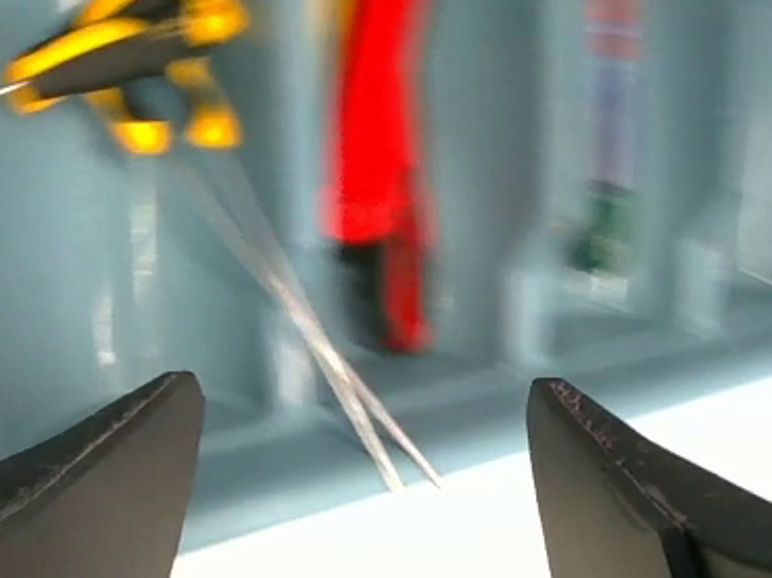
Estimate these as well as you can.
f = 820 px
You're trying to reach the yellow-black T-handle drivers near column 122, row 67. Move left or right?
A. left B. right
A
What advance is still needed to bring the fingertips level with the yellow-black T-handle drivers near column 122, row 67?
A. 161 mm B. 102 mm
A
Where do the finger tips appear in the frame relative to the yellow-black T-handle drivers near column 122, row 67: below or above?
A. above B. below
B
